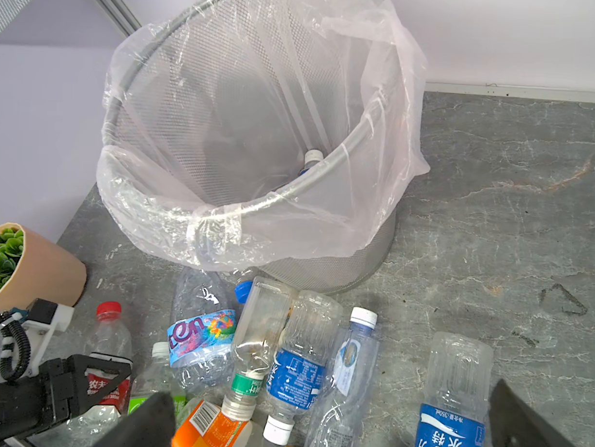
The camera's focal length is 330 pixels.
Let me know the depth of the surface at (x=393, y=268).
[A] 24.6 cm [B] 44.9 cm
B
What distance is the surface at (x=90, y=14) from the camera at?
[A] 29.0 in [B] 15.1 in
A
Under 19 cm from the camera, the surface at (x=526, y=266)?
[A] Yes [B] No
B
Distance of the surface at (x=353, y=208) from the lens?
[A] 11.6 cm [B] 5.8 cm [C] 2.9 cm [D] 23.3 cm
D
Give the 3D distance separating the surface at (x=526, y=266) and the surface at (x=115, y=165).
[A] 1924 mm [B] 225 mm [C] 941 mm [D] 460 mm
D
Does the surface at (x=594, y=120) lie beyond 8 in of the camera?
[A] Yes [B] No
A
